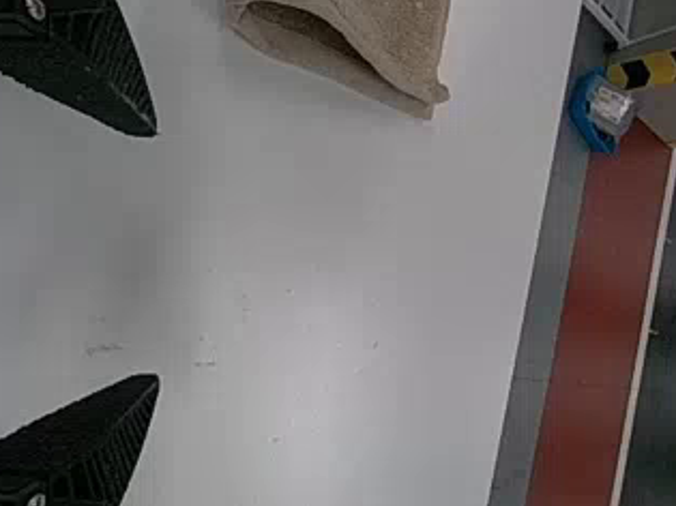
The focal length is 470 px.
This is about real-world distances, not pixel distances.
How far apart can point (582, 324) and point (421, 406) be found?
2.021 m

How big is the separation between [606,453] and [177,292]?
2691mm

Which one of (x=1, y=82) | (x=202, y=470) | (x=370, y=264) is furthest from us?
(x=370, y=264)

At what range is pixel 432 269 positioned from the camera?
0.330m

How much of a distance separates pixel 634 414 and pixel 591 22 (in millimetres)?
1985

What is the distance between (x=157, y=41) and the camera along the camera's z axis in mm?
214

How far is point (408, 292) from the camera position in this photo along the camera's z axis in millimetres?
319

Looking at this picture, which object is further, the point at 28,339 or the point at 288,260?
the point at 288,260

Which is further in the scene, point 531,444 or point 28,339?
point 531,444

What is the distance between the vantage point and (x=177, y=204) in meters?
0.225

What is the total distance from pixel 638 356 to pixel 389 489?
267.0 centimetres

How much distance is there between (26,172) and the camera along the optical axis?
0.189 metres

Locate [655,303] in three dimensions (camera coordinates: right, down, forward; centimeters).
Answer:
(175.2, 27.8, 252.8)

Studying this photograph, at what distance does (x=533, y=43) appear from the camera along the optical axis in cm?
37.9

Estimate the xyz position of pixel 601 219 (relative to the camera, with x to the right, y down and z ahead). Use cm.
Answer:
(120.5, -15.2, 210.2)

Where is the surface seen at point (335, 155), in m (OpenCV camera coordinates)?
(-0.001, -0.058, 0.276)

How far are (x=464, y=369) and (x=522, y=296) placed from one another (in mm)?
88

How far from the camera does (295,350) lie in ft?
0.884

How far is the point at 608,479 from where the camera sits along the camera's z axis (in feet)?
7.651

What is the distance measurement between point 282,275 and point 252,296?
2.1cm

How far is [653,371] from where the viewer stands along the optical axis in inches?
101.50

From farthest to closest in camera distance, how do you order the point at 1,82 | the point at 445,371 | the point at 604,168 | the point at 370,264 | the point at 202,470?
1. the point at 604,168
2. the point at 445,371
3. the point at 370,264
4. the point at 202,470
5. the point at 1,82

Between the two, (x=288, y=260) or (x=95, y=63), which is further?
(x=288, y=260)
